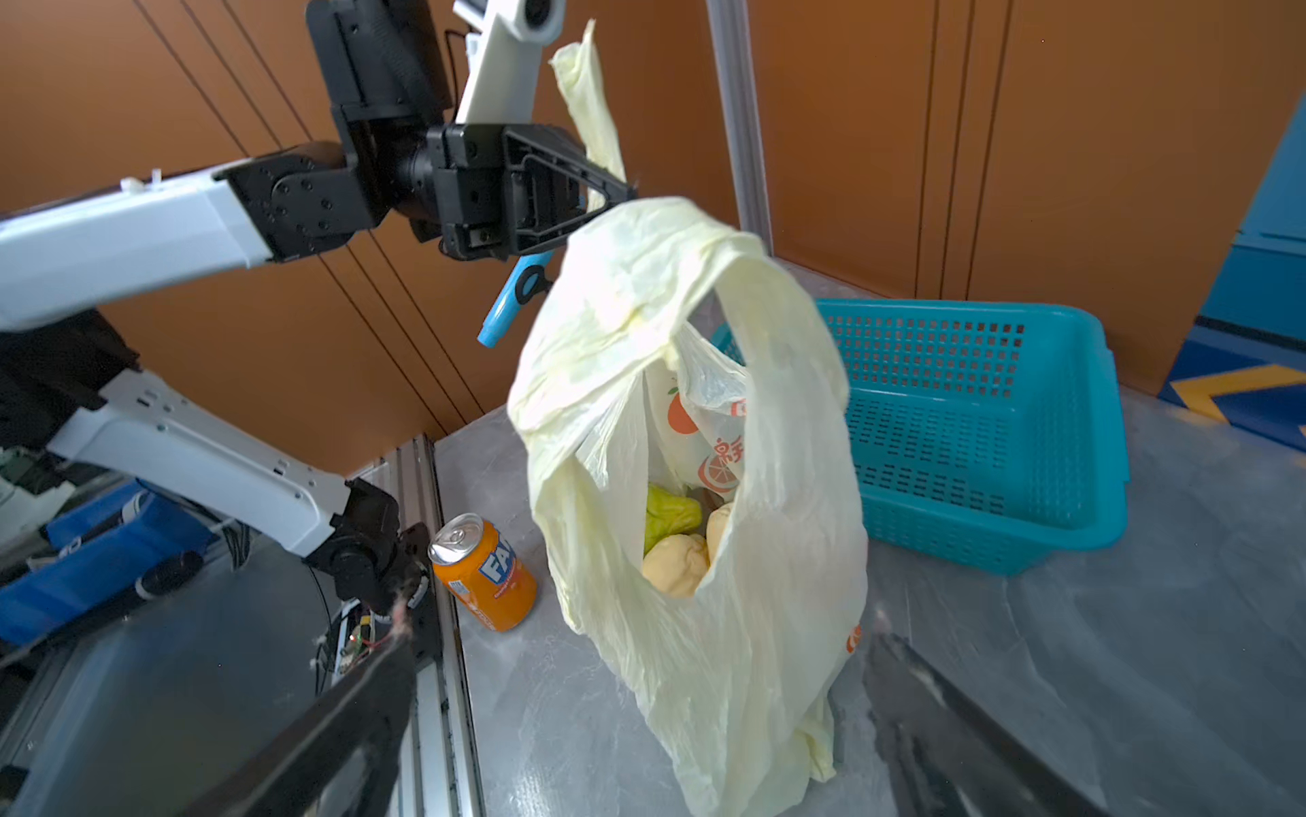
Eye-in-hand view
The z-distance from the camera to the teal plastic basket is 47.8 cm.
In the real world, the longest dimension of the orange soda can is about 12.2 cm.
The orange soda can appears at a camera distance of 42.1 cm.
